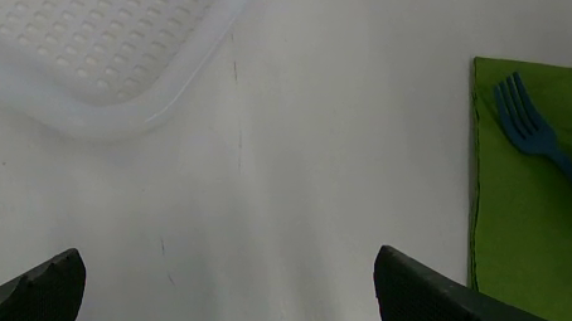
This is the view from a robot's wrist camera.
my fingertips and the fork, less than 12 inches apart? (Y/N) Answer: Y
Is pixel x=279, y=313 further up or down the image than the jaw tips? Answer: down
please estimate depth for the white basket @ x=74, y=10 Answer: 12.4 inches
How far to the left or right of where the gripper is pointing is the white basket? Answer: left: 3.8 inches
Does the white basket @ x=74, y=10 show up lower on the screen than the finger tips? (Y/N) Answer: N
